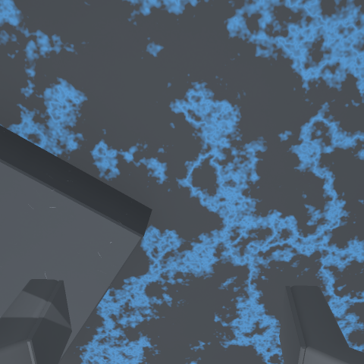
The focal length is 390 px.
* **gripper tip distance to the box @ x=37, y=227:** 8 cm
